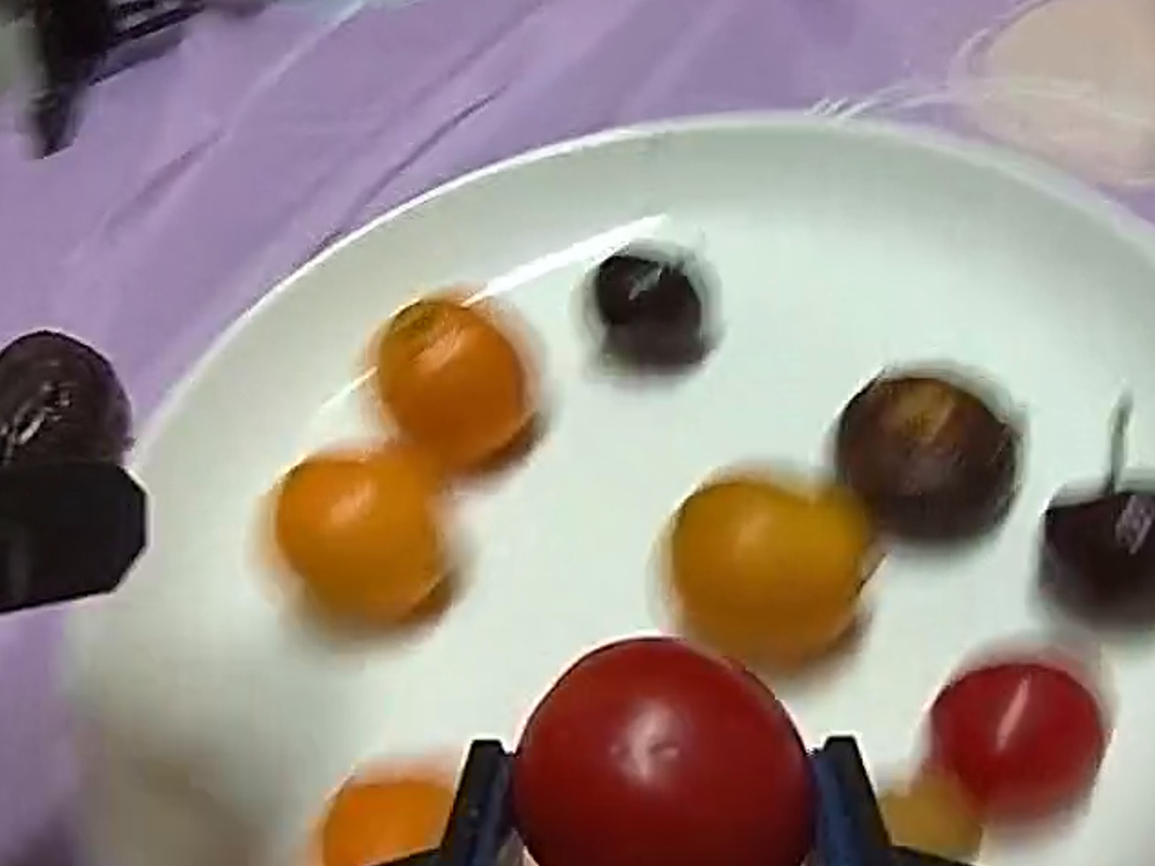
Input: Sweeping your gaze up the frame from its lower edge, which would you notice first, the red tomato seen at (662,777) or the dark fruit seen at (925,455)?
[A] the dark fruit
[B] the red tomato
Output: B
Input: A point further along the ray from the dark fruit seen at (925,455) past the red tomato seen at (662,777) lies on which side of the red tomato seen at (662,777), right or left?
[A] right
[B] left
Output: B
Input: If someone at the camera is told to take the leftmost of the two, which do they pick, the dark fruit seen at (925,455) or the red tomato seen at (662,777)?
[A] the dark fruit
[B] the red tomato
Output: B
